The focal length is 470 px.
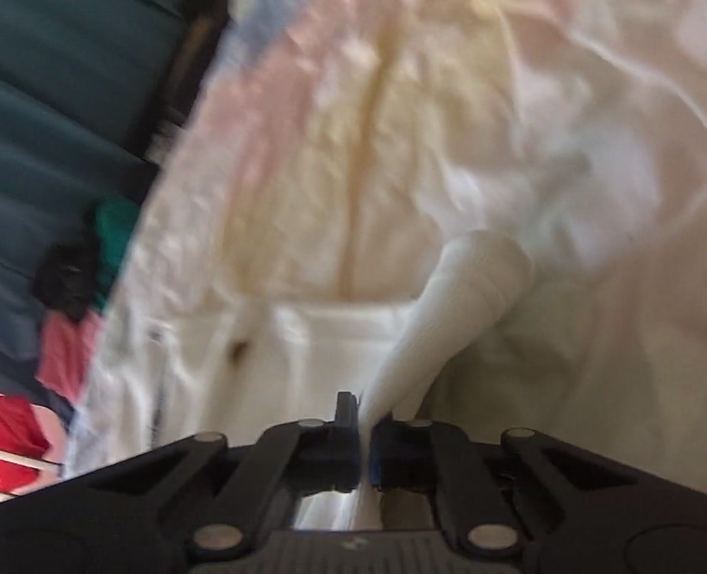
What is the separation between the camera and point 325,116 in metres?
0.381

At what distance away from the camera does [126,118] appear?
148.8cm

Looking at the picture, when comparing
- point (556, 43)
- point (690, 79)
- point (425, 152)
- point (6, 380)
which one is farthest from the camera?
point (6, 380)

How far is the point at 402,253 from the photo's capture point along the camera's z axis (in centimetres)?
27.2

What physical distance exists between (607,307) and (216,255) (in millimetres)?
359

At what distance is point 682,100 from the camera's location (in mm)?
153

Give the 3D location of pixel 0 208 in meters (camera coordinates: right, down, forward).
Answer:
(-1.175, -0.267, 1.238)

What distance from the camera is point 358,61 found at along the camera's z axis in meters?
0.368

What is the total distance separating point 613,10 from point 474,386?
207 mm

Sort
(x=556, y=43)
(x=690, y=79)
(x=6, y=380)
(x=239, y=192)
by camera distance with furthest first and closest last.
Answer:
(x=6, y=380) > (x=239, y=192) > (x=556, y=43) > (x=690, y=79)

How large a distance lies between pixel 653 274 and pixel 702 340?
0.107ft

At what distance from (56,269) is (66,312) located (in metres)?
0.157

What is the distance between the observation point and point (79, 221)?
1.425 meters

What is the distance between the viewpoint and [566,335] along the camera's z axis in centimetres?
17.2

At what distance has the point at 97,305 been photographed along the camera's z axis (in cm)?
115.4

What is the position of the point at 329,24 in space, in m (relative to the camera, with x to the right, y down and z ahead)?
(-0.026, -0.282, 0.451)

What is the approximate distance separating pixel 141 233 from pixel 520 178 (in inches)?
22.49

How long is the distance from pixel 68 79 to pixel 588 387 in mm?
1773

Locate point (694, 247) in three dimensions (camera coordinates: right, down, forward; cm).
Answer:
(12.4, -1.5, 13.9)

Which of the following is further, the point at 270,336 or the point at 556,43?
the point at 270,336

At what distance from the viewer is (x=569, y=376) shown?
165mm

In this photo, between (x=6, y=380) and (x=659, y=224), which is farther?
(x=6, y=380)

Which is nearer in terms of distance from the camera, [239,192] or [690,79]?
[690,79]
